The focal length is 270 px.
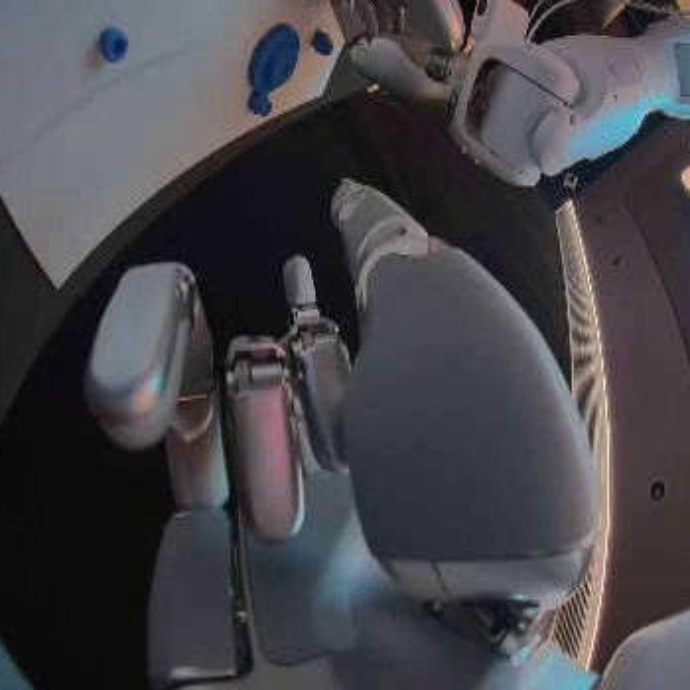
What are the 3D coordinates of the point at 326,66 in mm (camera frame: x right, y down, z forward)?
(-34, -305, 288)

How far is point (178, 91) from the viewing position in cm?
14.4

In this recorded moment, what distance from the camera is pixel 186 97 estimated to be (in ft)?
0.511

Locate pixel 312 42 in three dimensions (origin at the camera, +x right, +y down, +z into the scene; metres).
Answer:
(-0.045, -0.270, 0.223)

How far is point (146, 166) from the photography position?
171mm

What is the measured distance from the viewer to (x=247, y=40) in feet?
0.521

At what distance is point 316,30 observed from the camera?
214mm

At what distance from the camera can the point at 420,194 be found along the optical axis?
101.2 centimetres

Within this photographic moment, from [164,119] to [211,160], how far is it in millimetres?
102

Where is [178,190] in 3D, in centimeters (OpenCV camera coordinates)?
(-17.9, -12.5, 23.5)

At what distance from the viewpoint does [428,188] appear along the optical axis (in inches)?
41.52

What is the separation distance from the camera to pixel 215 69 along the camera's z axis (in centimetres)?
15.9

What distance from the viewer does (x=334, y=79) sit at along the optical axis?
13.23 inches
